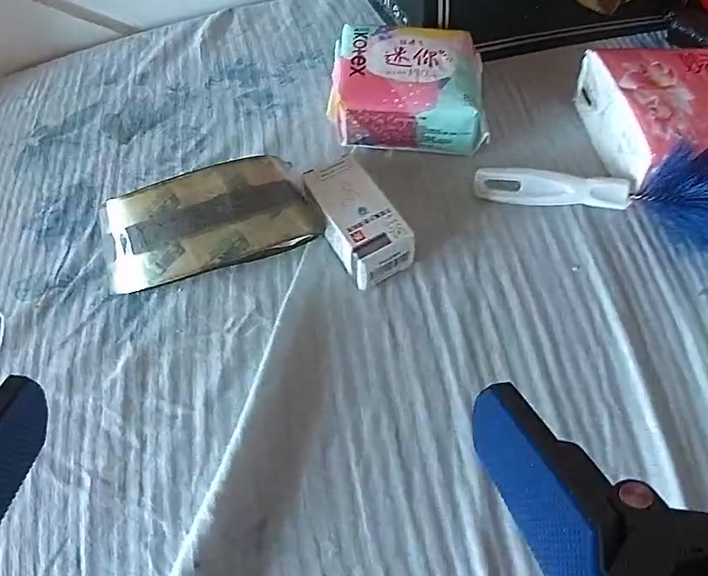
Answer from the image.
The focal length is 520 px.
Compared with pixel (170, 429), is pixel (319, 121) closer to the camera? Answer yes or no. no
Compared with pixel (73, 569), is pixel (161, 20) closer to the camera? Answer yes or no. no
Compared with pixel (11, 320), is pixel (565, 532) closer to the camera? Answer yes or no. yes
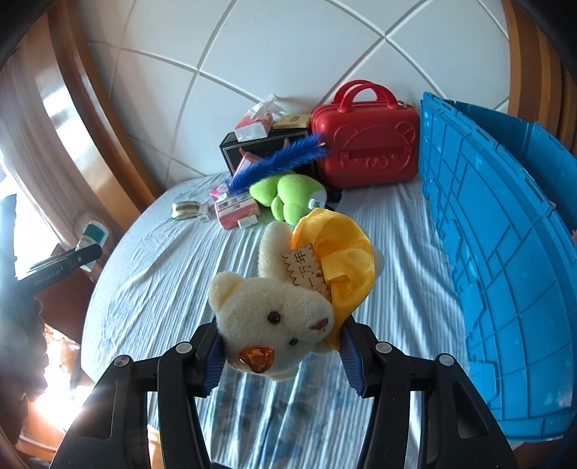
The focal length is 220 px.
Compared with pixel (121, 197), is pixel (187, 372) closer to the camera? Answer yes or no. yes
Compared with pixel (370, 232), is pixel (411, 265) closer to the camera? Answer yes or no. yes
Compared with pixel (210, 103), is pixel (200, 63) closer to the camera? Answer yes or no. yes
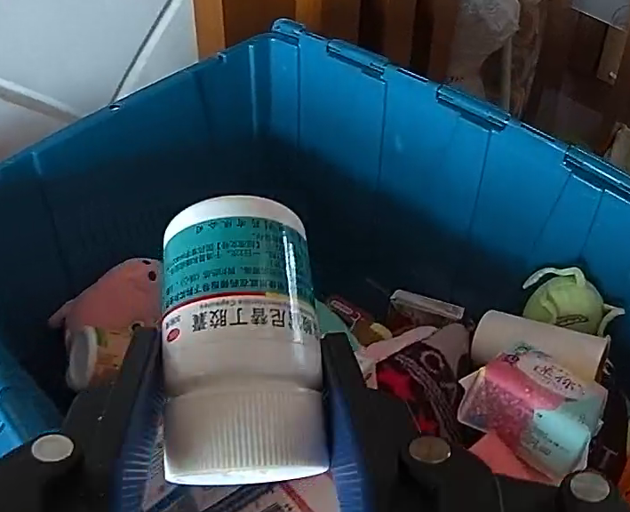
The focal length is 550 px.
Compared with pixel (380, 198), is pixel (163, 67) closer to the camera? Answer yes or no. no
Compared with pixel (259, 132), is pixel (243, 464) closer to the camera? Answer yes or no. yes
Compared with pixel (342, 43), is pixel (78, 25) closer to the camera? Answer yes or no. no
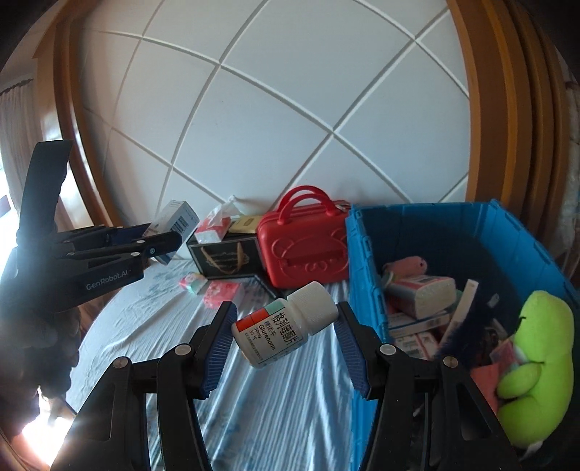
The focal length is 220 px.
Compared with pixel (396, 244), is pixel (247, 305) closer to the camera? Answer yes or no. no
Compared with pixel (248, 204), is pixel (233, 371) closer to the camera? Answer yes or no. yes
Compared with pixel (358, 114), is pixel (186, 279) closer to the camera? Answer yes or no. no
